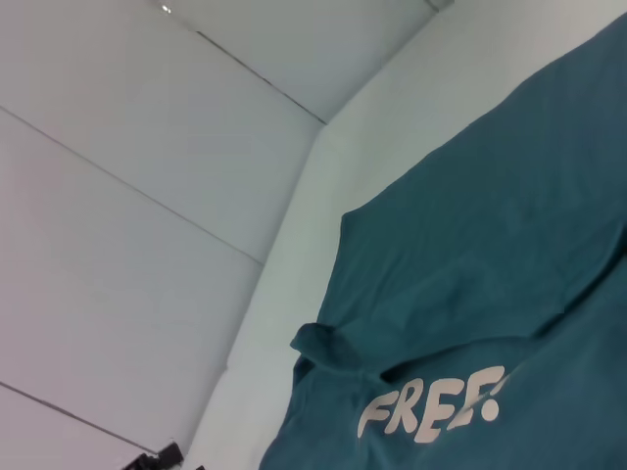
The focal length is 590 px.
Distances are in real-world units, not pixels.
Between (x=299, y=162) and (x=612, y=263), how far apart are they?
3.126 feet

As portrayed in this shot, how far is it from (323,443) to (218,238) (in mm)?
610

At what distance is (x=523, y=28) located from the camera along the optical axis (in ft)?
2.28

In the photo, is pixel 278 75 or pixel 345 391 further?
pixel 278 75

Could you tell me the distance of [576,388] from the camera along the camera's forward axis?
0.33 metres

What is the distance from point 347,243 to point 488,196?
27.6 centimetres

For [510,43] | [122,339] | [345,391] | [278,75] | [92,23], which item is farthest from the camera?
[278,75]

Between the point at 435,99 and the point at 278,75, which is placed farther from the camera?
the point at 278,75

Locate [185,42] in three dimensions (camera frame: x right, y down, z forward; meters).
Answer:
(-0.270, -0.394, 1.207)

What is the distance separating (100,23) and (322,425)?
0.90 meters

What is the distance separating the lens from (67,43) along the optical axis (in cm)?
107.3

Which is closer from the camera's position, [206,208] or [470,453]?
[470,453]

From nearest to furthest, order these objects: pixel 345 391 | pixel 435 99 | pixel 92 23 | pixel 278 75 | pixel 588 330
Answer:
1. pixel 588 330
2. pixel 345 391
3. pixel 435 99
4. pixel 92 23
5. pixel 278 75

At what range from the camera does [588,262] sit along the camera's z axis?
15.54 inches

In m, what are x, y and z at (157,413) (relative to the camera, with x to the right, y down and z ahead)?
(-0.250, 0.272, 0.919)

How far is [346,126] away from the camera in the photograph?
1159 millimetres

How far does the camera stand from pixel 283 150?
1.27 meters

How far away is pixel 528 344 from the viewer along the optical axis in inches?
15.74

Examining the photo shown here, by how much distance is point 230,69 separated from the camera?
1249mm

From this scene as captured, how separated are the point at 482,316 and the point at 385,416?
108 millimetres

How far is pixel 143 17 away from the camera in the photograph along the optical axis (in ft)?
3.84

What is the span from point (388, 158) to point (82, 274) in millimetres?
515

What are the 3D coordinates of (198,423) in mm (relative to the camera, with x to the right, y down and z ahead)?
(-192, 295, 945)
